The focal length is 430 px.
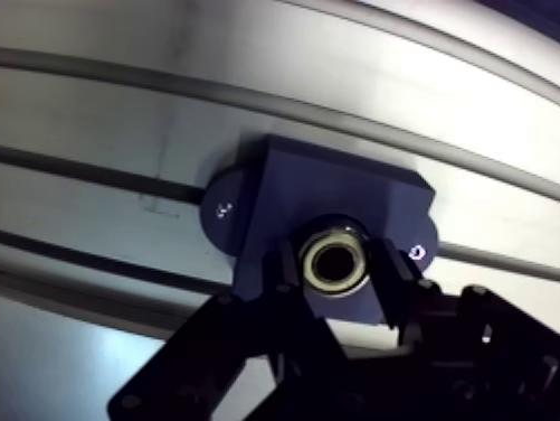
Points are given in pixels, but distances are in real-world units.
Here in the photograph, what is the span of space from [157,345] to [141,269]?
0.143 feet

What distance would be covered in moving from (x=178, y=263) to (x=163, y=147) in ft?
0.203

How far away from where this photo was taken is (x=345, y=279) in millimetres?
181

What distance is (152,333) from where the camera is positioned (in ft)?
0.727

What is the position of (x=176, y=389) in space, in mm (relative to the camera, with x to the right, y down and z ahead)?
(-24, 42, 93)

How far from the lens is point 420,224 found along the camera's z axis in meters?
0.184

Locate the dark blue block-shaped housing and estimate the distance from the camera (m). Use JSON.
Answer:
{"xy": [325, 190], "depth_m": 0.176}

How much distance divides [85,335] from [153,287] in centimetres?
5.1

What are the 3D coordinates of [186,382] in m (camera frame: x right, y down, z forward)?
(-0.022, 0.042, 0.096)

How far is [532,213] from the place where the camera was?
0.213 meters

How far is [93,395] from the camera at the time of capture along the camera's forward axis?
0.240 meters

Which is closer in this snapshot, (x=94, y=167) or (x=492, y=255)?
(x=94, y=167)

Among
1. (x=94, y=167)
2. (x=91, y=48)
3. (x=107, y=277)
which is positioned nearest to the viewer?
(x=91, y=48)

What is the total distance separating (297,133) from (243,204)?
40 mm

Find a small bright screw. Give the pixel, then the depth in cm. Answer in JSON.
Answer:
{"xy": [224, 209], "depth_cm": 19.2}

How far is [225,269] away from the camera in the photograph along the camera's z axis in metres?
0.217

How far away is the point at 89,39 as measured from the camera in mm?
165

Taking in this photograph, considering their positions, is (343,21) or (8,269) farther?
(8,269)

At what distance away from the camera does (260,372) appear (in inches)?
9.33

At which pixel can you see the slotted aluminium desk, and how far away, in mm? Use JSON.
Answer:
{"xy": [68, 111], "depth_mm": 178}
